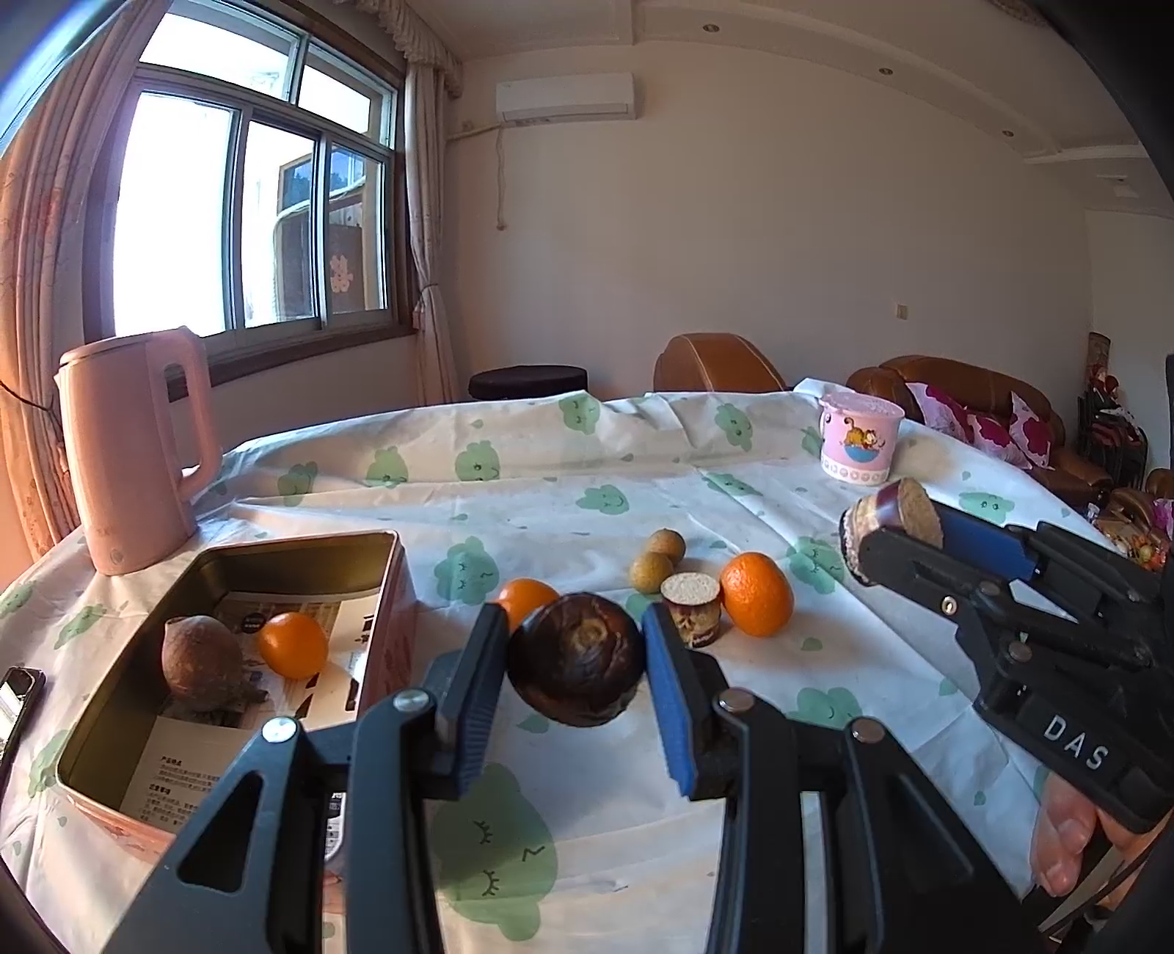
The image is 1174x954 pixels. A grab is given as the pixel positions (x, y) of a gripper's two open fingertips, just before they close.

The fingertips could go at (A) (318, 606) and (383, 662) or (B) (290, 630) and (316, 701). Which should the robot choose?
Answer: B

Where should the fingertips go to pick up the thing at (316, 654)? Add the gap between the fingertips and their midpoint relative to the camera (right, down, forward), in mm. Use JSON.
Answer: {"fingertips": [[277, 709], [322, 619]], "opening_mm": 70, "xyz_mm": [-143, 82, 192]}

